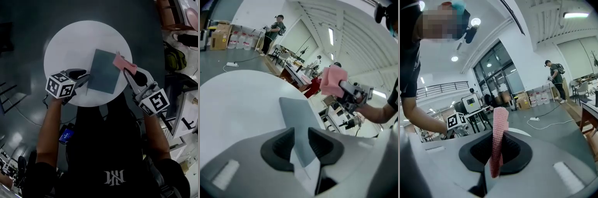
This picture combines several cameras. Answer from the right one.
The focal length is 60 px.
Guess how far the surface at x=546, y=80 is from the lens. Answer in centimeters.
It's about 230.3 centimeters away.
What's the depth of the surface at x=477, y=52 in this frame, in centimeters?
It's 379.2 centimeters away.
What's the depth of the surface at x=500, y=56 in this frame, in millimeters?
Depth: 3617 millimeters.
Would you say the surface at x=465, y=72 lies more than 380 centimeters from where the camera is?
Yes.
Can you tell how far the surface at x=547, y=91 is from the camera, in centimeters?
The depth is 208.3 centimeters.
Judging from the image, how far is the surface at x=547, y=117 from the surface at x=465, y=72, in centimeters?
Roughly 727.1 centimeters in a straight line.
